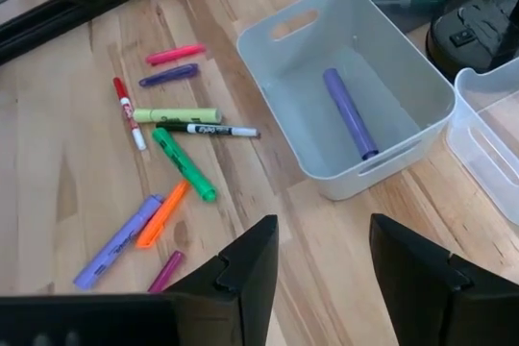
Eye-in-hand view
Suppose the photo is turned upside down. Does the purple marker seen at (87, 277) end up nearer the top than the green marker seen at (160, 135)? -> yes
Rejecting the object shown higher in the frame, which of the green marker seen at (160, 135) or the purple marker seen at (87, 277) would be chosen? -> the purple marker
